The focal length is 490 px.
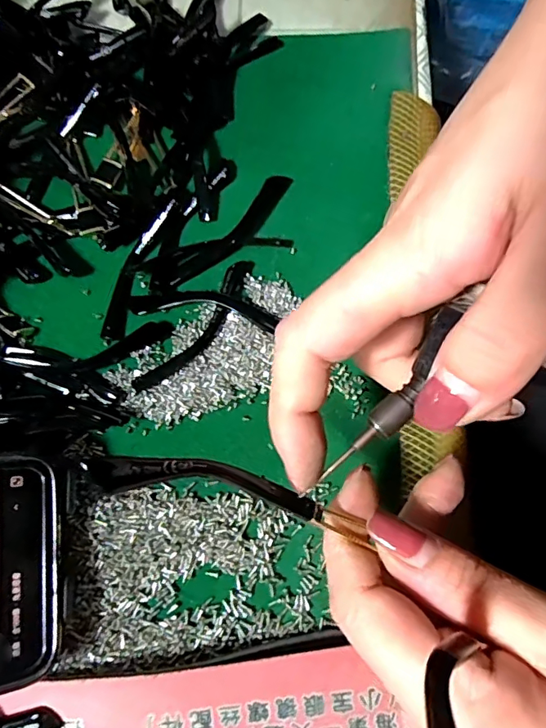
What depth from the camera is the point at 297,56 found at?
252 mm

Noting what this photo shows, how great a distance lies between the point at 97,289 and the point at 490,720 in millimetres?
210

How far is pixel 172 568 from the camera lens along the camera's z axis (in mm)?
197

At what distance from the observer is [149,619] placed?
7.65 inches

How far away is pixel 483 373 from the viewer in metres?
0.124

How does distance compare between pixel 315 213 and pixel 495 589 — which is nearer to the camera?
pixel 495 589

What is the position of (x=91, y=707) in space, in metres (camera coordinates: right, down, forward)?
(-0.066, 0.125, 0.179)

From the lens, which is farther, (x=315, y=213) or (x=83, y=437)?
(x=315, y=213)

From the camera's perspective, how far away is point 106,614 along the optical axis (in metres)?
0.193

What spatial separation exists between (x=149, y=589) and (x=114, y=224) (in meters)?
0.158

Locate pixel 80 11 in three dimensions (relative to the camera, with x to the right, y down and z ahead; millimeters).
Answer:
(-98, -180, 251)

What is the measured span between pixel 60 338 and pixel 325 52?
0.194 metres

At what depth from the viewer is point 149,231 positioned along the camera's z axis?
224 mm

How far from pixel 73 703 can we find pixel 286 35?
1.024ft

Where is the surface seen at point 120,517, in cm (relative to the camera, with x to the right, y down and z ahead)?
(-6.1, 6.2, 19.9)

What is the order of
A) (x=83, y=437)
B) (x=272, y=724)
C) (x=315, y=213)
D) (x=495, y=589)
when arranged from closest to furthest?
1. (x=495, y=589)
2. (x=272, y=724)
3. (x=83, y=437)
4. (x=315, y=213)

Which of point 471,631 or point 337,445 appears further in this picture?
point 337,445

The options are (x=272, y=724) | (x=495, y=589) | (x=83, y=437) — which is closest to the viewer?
(x=495, y=589)

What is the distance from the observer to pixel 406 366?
166 millimetres

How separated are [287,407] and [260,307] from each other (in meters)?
0.088

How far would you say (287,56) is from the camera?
9.94 inches

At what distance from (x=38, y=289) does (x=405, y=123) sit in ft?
0.627

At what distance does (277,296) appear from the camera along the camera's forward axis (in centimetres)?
22.2
